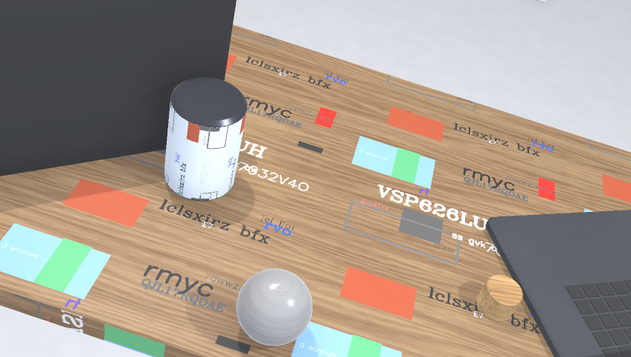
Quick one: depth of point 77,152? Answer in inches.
28.5 inches
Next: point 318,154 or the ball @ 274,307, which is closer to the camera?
the ball @ 274,307
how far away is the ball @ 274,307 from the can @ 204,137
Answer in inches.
7.1 inches
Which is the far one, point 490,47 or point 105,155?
point 490,47
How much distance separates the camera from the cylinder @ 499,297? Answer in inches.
26.9 inches
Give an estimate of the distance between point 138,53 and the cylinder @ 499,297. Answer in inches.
16.5 inches
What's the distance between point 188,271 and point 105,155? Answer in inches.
6.7 inches
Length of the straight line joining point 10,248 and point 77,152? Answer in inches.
5.0 inches
